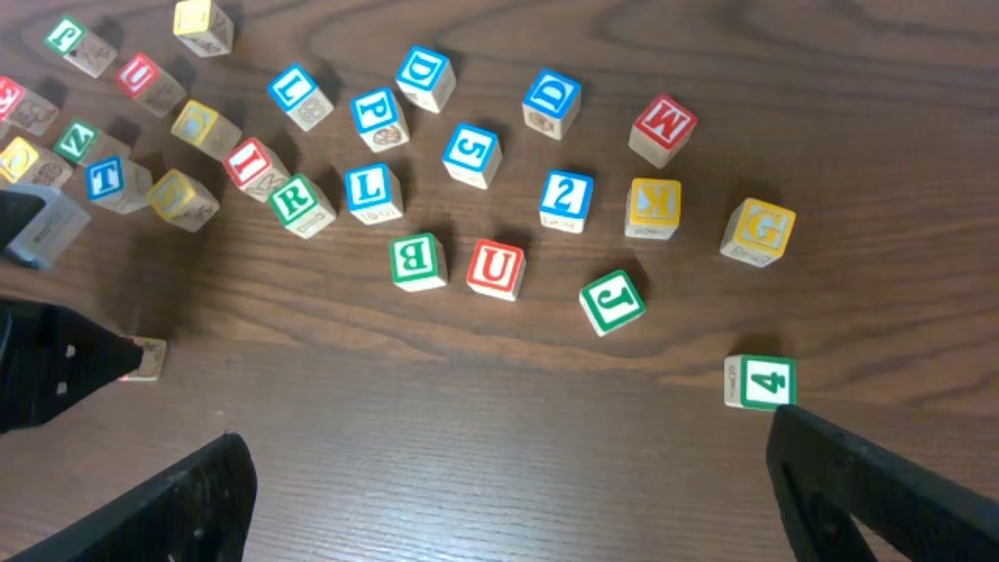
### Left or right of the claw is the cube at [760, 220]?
right

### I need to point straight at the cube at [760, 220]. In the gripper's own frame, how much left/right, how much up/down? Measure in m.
0.160 meters to the right / 0.024 meters down

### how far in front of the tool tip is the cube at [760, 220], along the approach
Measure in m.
0.223 meters

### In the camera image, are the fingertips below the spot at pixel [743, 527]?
no

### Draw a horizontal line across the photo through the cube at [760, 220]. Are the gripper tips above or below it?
below

